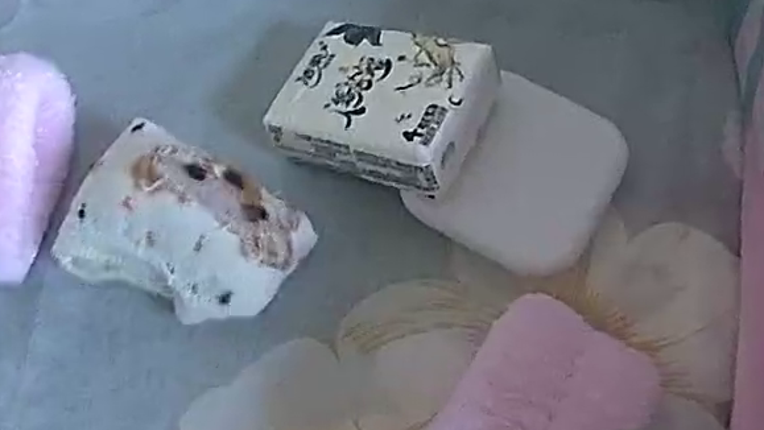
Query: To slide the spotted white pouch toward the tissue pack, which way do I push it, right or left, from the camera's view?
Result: right
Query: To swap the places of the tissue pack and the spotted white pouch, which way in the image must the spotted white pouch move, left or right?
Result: right
